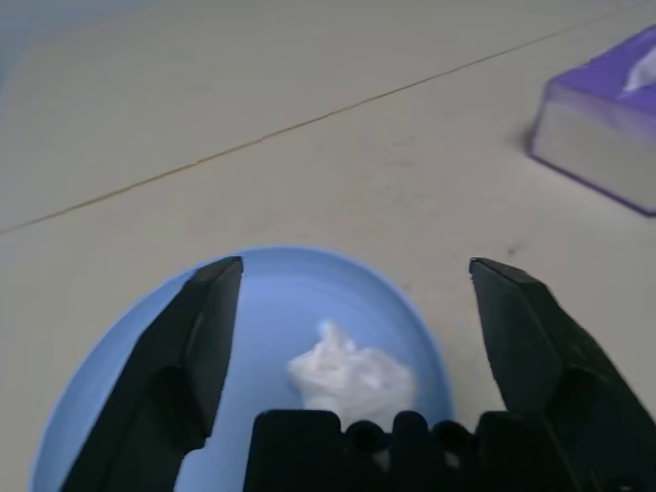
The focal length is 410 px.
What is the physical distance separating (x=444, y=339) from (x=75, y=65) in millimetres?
762

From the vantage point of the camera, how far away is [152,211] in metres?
0.365

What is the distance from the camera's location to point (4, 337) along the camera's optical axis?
0.293 metres

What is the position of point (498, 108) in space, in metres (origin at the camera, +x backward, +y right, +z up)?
(-0.376, 0.161, 0.132)

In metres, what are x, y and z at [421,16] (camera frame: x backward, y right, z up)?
(-0.552, 0.131, 0.320)

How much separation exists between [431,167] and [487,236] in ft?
0.284

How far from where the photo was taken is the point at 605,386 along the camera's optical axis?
2.78 inches

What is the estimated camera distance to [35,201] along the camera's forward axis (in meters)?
0.413

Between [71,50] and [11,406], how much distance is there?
2.401 ft

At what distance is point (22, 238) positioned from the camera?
37.3 cm

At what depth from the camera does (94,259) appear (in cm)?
33.3

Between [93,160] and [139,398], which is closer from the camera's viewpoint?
[139,398]

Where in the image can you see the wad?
[349, 373]

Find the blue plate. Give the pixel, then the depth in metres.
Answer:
(268, 306), 0.251 metres

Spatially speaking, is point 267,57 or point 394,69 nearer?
point 394,69

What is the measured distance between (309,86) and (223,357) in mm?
430

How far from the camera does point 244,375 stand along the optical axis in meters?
0.231

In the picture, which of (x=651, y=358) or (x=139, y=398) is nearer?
(x=139, y=398)

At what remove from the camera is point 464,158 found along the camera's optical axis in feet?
1.102
